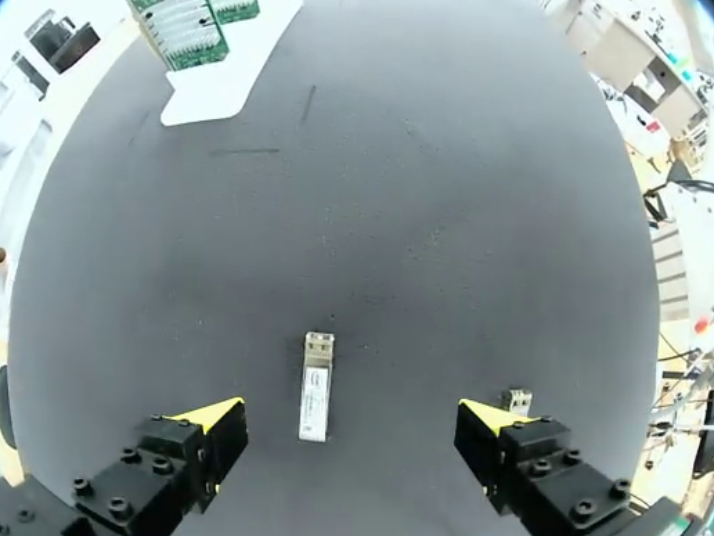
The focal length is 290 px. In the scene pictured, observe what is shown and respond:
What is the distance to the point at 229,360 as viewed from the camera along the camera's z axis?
0.15m

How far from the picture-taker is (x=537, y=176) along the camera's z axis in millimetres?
181

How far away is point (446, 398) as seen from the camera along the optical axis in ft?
0.47

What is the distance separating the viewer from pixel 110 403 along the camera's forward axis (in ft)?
0.44

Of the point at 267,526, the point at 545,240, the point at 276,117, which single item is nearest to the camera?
the point at 267,526

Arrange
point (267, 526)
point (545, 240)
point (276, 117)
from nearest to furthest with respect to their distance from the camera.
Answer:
point (267, 526) → point (545, 240) → point (276, 117)

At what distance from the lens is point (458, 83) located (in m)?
0.20

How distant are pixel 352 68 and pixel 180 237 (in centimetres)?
18.9

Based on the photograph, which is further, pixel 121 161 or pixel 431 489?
pixel 121 161

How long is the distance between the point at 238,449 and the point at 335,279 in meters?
0.10

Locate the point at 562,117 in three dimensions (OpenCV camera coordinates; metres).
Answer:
(0.199, -0.153, 0.203)

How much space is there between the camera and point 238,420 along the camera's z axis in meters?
0.09

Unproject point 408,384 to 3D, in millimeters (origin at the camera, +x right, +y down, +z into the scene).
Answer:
(28, 61, 144)

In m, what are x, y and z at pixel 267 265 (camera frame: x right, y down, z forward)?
(-0.051, -0.002, 0.160)

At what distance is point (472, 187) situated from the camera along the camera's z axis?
176 millimetres

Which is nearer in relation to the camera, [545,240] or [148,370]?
[148,370]

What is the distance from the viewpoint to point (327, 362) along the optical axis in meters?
0.14

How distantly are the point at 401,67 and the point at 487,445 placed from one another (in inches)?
10.47

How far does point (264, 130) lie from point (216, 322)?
0.14m

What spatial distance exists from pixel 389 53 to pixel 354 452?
0.31 metres

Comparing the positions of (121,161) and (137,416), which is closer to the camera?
(137,416)

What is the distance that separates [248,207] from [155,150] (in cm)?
11.7

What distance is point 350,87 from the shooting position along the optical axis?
0.20 meters
